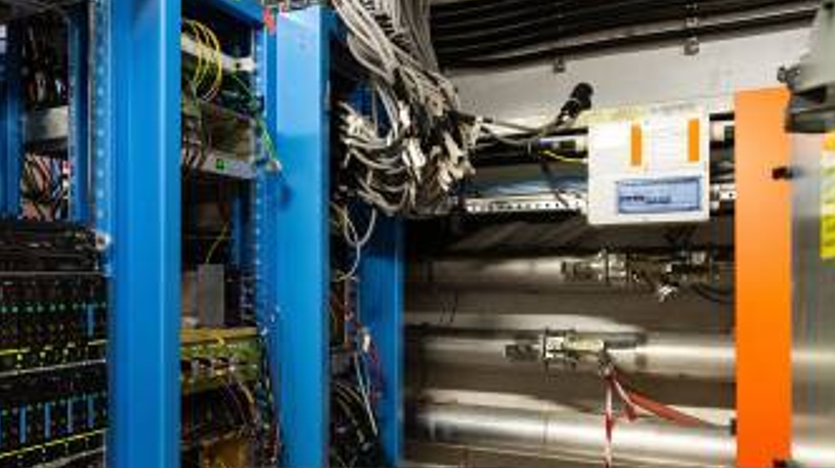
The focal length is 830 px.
- straight-line distance the cylindrical metal tube at column 534, row 353 to the metal conduit at column 574, row 436: 0.30 m.
- front-most of the spot at column 149, row 411, the cylindrical metal tube at column 534, row 353: The spot at column 149, row 411.
- the metal conduit at column 574, row 436 range from camera: 2.69 m.
- larger camera distance the spot at column 433, row 265 or the spot at column 753, row 257: The spot at column 433, row 265.
- the white cable bundle at column 398, row 79 camera distance: 2.37 m.
- the spot at column 516, row 383 observed depth: 3.00 m.
